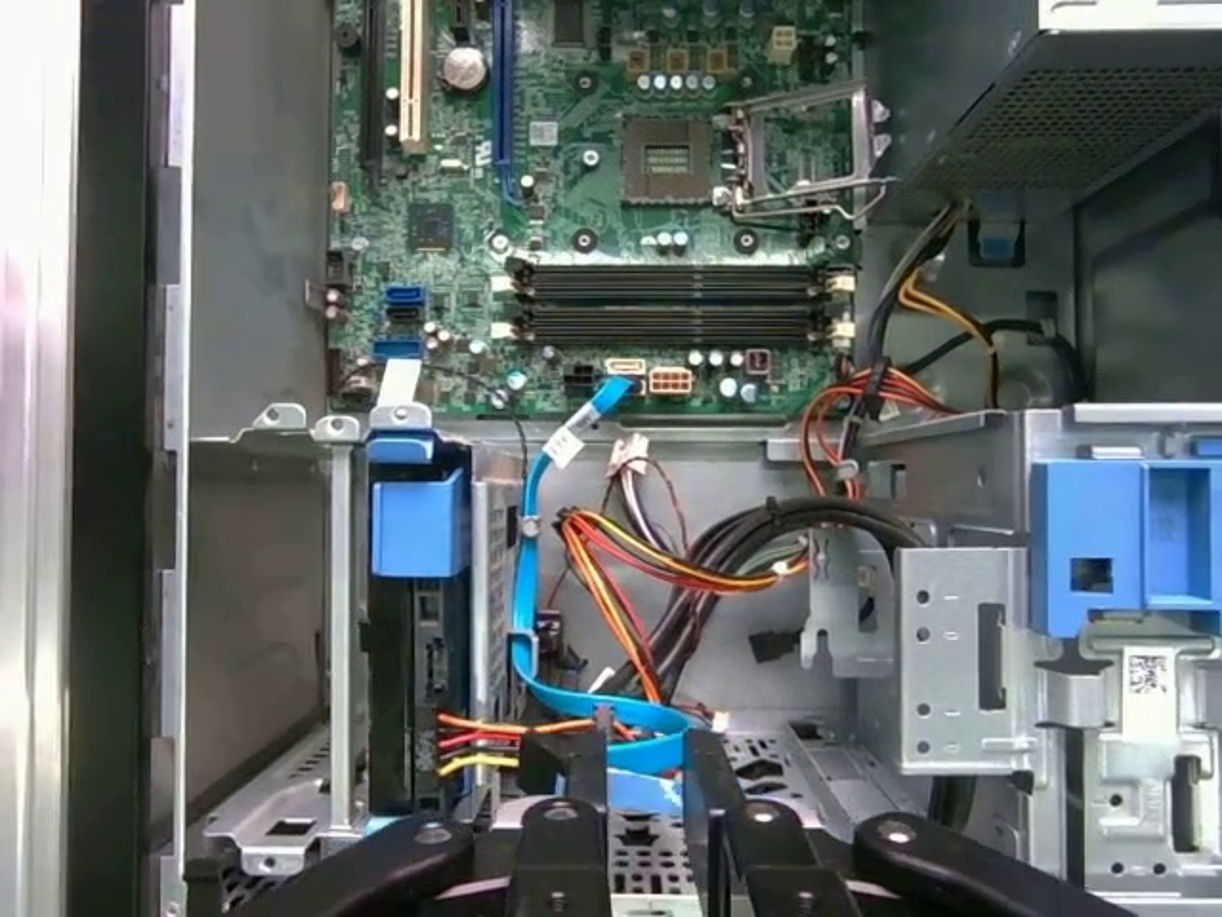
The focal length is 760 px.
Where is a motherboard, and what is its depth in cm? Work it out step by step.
Location: (587, 190)
Edges: (331, 209), (858, 209)
Apparent size = 858 − 331 = 527 px
Real size ≈ 24.0 cm
Distance from the camera = focal length × real size / apparent size = 760 × 24.0 / 527 = 34.6 cm
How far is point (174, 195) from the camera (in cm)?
20.1
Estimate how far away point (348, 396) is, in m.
0.345
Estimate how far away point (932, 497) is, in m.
0.262
